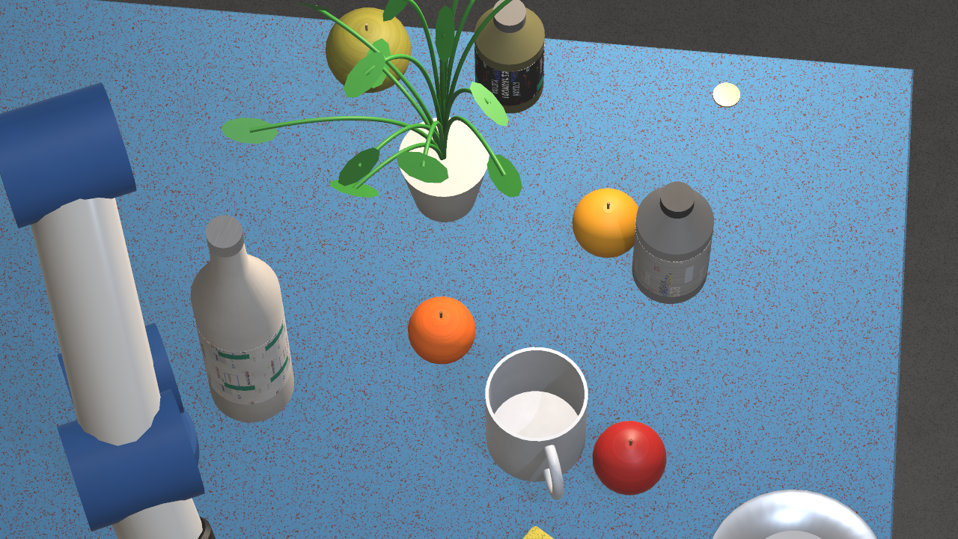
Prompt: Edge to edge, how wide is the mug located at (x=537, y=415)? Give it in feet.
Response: 0.3

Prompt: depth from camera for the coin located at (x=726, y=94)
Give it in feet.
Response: 9.3

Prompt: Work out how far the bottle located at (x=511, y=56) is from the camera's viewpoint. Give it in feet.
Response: 9.0

